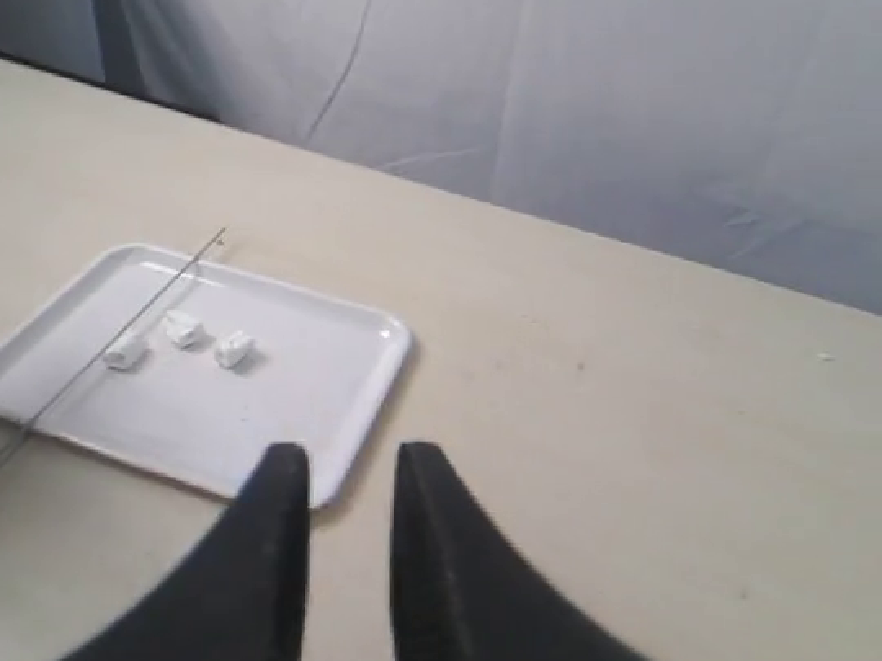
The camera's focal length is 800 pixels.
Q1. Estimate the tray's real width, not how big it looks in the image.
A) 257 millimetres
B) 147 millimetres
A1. A)

